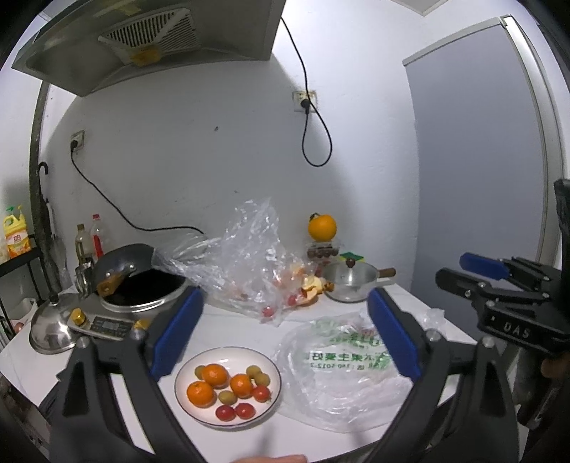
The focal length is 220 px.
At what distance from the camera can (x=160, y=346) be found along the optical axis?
0.066 m

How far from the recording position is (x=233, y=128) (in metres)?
0.703

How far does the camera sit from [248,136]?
2.355ft

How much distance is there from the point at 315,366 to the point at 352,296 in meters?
0.245

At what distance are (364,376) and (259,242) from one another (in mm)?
374

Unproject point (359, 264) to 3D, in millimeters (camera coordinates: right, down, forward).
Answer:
(228, 101, 616)

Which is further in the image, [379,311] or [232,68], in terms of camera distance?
[232,68]

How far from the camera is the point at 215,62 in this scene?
62.6cm

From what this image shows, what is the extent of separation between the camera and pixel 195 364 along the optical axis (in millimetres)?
315

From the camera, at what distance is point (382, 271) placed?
584 millimetres

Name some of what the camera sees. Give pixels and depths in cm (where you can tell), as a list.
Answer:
- white plate (228, 356): 34.8 cm
- grey door (477, 160)
- induction cooker (143, 285): 45.4 cm
- steel lid (50, 328)

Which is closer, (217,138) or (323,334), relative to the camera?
(323,334)

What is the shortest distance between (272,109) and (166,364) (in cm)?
81.2

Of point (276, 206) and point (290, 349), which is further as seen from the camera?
point (276, 206)

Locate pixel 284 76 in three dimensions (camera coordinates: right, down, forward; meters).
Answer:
(0.003, -0.589, 0.688)

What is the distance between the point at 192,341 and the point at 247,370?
6.80 inches

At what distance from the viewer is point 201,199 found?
2.403ft

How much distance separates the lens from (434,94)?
1.535 ft
